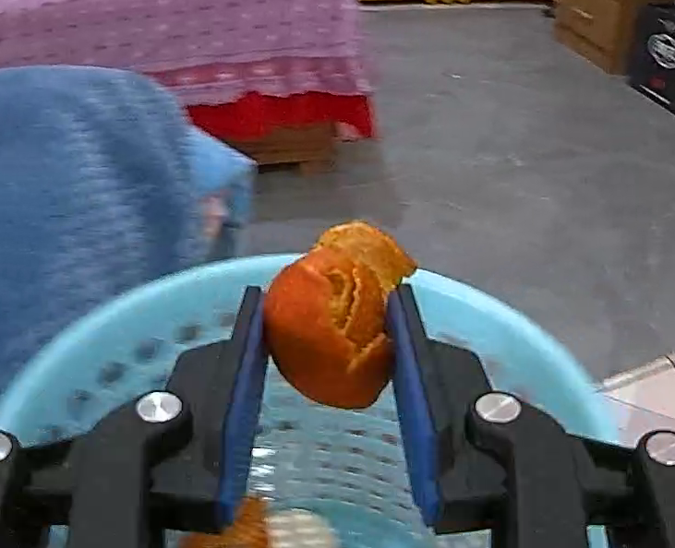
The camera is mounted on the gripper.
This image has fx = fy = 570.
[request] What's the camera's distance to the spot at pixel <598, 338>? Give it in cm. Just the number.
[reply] 90.3
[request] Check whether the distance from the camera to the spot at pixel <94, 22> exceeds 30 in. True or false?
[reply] True
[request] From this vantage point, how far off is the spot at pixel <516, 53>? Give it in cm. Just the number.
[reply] 189.9
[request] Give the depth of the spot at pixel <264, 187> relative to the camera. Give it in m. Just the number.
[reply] 1.249
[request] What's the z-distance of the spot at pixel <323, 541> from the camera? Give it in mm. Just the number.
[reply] 382
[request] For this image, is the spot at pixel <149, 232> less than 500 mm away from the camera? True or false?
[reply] True
